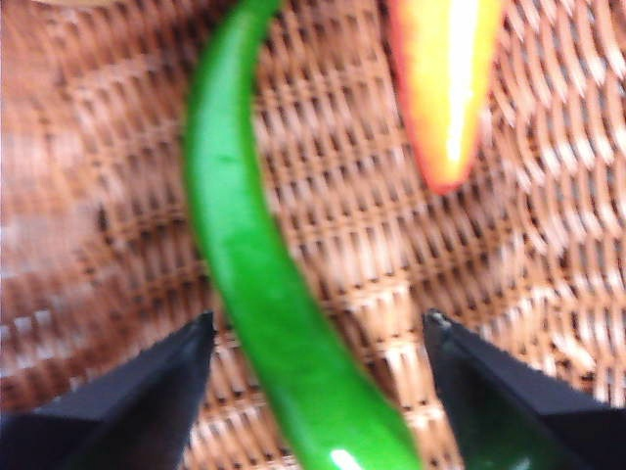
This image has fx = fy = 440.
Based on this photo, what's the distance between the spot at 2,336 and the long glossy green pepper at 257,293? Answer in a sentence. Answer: Measured in 3D, the distance from the spot at 2,336 to the long glossy green pepper at 257,293 is 6.1 centimeters.
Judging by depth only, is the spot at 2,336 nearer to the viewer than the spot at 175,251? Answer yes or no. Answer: yes
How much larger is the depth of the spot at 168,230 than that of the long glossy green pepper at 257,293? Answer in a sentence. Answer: Along the depth axis, the spot at 168,230 lies beyond the long glossy green pepper at 257,293 by 2.6 centimeters.
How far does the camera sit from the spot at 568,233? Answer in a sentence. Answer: By my estimate, the spot at 568,233 is 14.1 centimeters from the camera.
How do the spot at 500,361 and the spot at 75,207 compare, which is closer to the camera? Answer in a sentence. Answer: Measured from the camera, the closer of the spot at 500,361 and the spot at 75,207 is the spot at 500,361.
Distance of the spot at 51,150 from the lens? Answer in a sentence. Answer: The z-distance from the camera to the spot at 51,150 is 12.5 centimeters.
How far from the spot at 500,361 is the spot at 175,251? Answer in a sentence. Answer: The spot at 175,251 and the spot at 500,361 are 9.9 centimeters apart.
